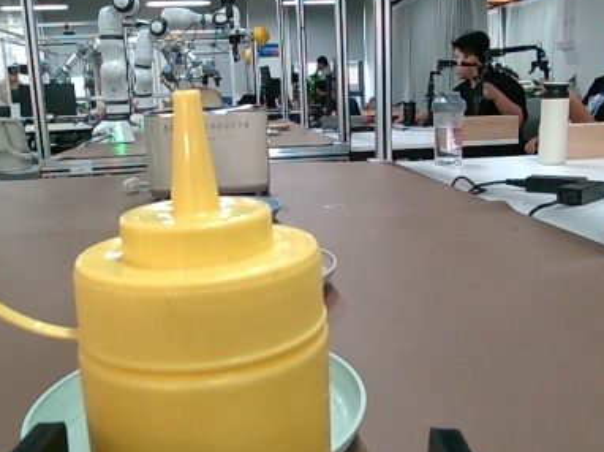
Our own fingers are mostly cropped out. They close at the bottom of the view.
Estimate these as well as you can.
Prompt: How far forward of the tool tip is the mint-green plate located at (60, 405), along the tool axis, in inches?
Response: 8.1 in

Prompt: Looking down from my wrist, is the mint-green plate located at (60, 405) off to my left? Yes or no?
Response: yes

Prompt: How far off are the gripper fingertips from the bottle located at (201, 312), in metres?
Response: 0.053 m

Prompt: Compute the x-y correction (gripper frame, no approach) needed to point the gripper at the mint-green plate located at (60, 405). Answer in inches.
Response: left: 5.2 in, down: 3.1 in

